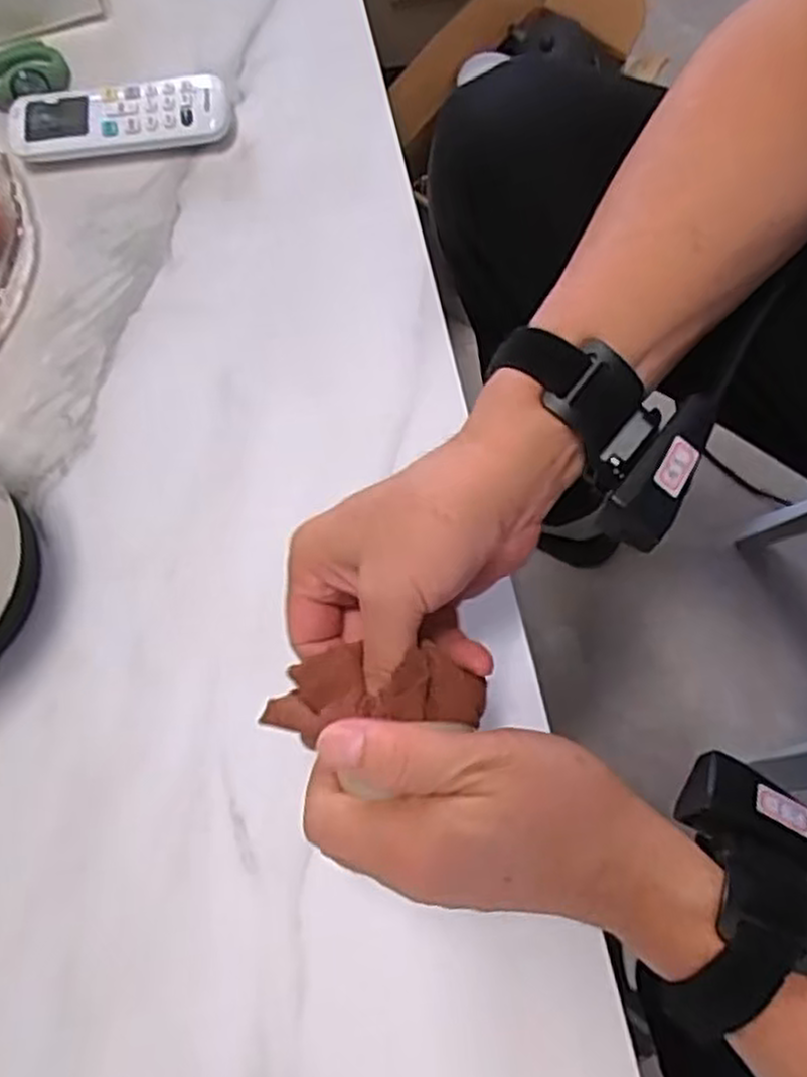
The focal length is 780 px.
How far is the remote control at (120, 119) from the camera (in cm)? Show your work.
Opposite edges: (7, 132), (233, 104)
True span across the view ~ 15.0 cm
Apparent span = sqrt((233 - 7)**2 + (132 - 104)**2) = 228 px
Depth = focal length * true span / apparent span = 780 * 15.0 / 228 = 51.3 cm
